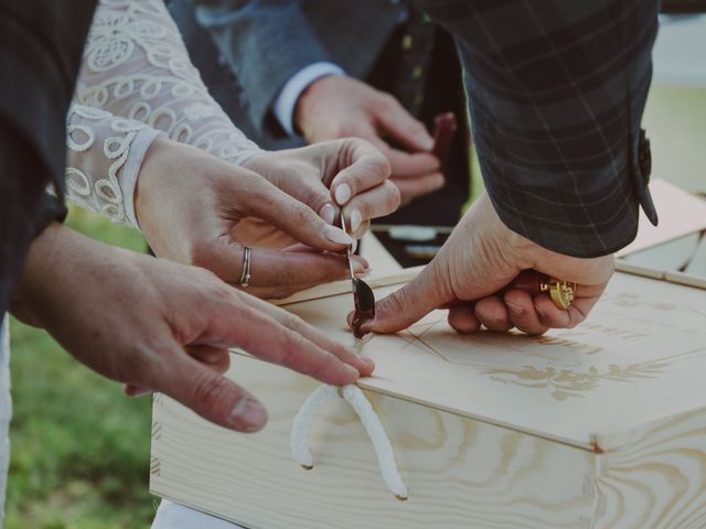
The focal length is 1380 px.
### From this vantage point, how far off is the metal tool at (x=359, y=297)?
About 74.1 centimeters

